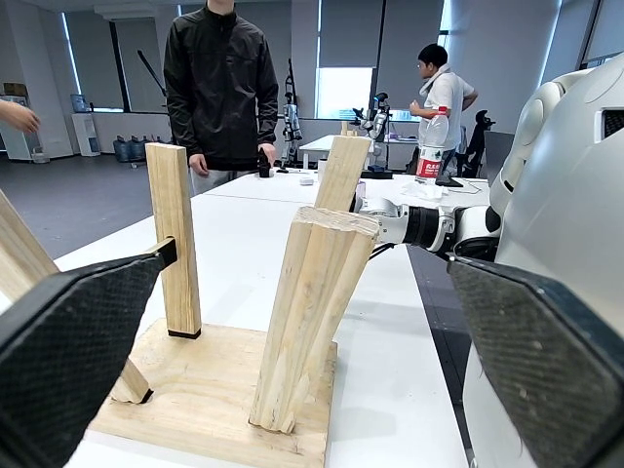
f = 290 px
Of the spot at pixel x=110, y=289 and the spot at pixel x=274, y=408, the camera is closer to the spot at pixel x=110, y=289.
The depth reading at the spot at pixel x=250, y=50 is 45.3 inches.
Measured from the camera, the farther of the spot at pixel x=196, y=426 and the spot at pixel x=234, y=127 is the spot at pixel x=234, y=127.
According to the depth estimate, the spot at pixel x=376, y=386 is 12.5 inches from the camera.
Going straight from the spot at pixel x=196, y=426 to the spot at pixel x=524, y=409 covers 9.7 inches.
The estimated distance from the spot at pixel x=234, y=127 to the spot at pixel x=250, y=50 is 11.5 inches.
